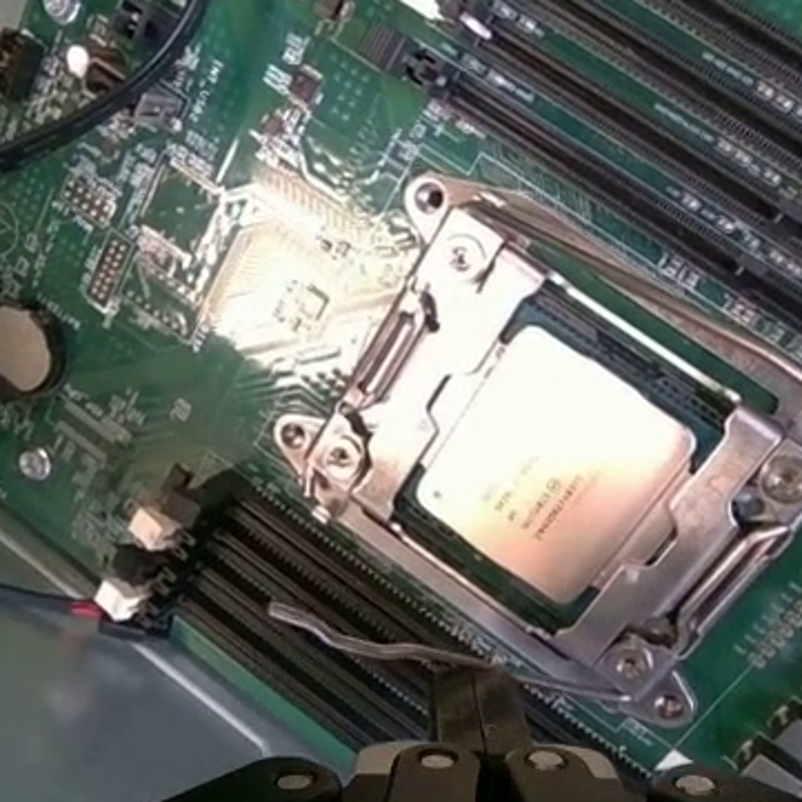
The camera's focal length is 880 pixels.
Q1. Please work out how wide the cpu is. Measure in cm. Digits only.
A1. 3.7

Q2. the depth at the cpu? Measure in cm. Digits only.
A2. 16.2

